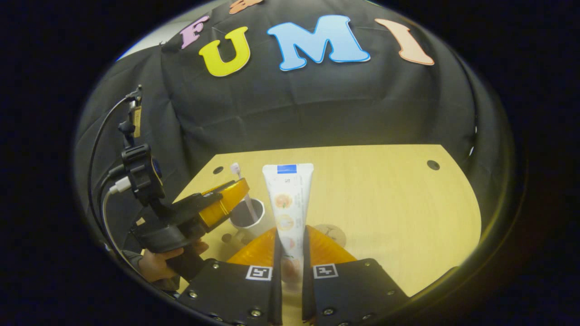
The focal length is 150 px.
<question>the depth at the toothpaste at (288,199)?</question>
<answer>0.103 m</answer>
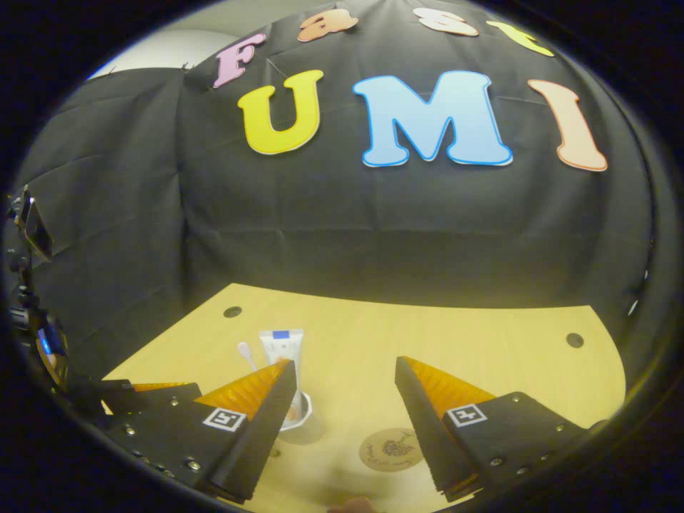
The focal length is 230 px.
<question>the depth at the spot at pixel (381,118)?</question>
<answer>0.459 m</answer>
